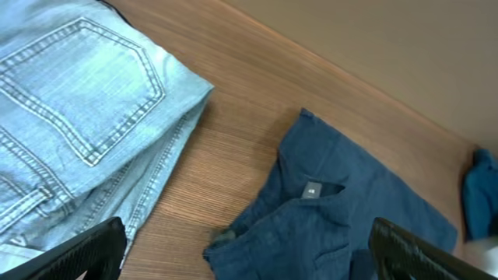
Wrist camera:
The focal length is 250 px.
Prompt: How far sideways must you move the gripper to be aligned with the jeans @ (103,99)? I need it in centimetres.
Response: 15.5 centimetres left

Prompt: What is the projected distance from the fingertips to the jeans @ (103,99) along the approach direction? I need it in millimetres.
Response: 187 millimetres

